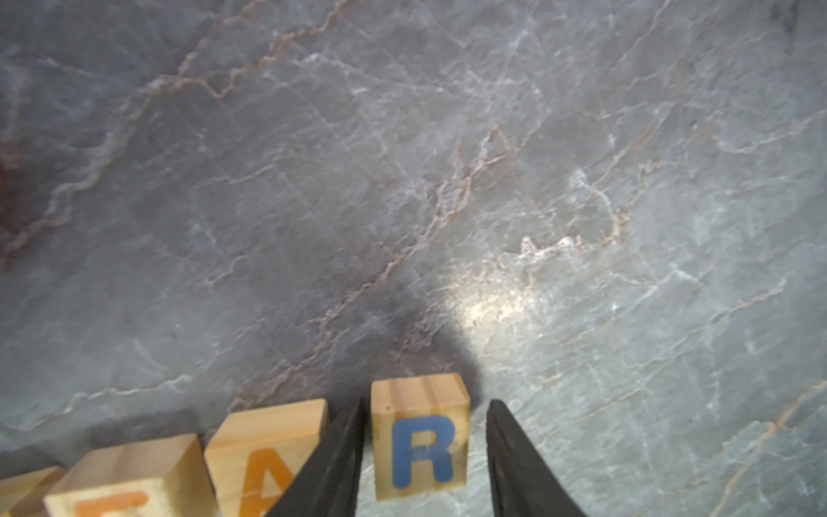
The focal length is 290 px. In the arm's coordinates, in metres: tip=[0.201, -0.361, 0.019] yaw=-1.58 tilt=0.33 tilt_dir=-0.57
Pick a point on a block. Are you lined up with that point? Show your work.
Block: pixel (420, 408)
Spot straight below the gripper: (415, 419)
Offset right in the image ≈ 0.000 m
Offset up in the image ≈ 0.011 m
Image right, in the arm's axes = (cos(yaw), sin(yaw)) = (cos(-1.58), sin(-1.58)) = (-0.009, -1.000)
Image up, in the arm's axes = (-sin(yaw), cos(yaw)) = (1.000, -0.009)
Move = offset right × image right + offset up × image up = 0.000 × (-0.009, -1.000) + 0.011 × (1.000, -0.009) = (0.011, 0.000) m
Target = tip + move = (0.201, -0.361) + (0.011, 0.000) = (0.212, -0.361) m
Length of the move = √(0.011² + 0.000²) = 0.011 m
Lined up (within 0.02 m)? 0.011 < 0.02, so yes
